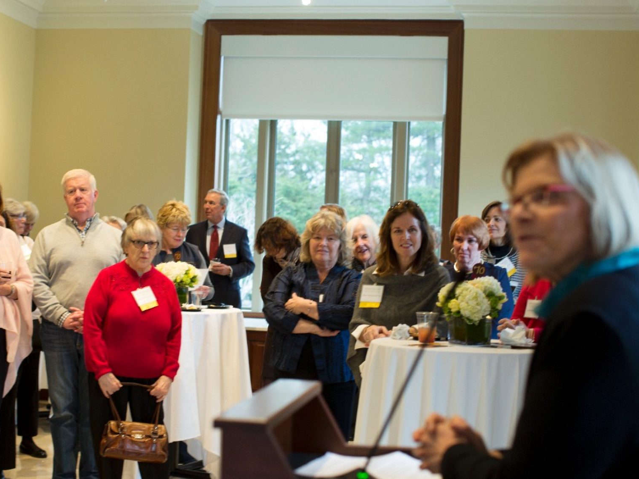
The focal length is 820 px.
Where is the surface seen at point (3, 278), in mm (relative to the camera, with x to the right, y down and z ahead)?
(-1605, 198, 4123)

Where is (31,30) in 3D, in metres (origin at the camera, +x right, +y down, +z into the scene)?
(-2.85, -2.07, 8.04)

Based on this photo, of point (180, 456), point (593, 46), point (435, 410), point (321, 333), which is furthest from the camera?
point (593, 46)

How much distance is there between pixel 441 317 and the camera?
3673 mm

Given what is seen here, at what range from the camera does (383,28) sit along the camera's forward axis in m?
7.84

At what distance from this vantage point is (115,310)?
3.75 metres

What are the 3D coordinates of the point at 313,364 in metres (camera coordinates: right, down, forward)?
(-0.03, 0.64, 4.20)

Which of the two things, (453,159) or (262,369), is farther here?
(453,159)

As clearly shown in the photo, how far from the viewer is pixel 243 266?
6591 mm

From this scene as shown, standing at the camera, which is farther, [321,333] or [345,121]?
[345,121]

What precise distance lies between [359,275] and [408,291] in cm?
56

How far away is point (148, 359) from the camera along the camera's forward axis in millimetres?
3755

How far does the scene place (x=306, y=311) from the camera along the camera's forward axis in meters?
4.15

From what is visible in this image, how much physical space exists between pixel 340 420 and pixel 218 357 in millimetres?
890

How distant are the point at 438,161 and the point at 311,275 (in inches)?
161

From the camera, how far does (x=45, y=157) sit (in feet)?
26.5

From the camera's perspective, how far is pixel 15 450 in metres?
4.58

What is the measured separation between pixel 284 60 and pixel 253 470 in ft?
23.2

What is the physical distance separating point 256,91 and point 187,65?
72 cm

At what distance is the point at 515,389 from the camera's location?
328 cm

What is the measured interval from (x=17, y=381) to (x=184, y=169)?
3.42 metres

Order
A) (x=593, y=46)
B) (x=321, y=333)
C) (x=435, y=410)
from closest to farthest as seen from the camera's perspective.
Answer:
1. (x=435, y=410)
2. (x=321, y=333)
3. (x=593, y=46)

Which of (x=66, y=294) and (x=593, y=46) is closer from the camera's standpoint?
(x=66, y=294)
